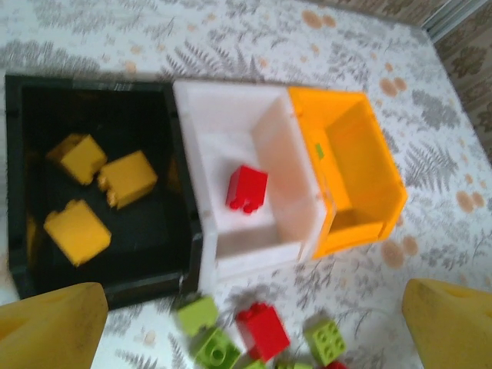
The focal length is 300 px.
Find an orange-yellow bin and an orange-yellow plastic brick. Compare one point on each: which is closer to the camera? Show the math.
Orange-yellow bin: pixel (356, 171), depth ~ 38.9 cm
Orange-yellow plastic brick: pixel (78, 231), depth ~ 23.4 cm
Compare the depths: 23.4 < 38.9
Closer: orange-yellow plastic brick
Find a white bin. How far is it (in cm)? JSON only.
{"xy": [236, 124], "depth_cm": 34.9}
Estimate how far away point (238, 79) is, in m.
0.401
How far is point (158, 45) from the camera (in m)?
0.369
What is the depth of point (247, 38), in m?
0.436
